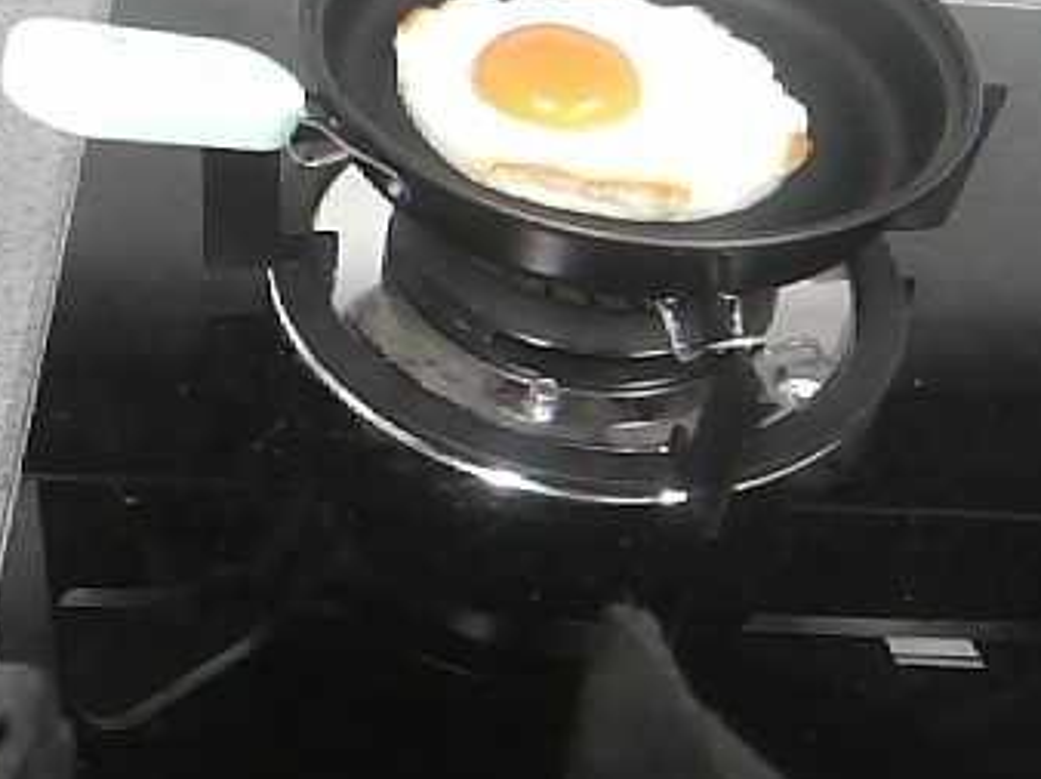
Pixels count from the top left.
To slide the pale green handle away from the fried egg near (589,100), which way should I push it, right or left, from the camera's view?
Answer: Left
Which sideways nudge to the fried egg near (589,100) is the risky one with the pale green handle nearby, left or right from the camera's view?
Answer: Left
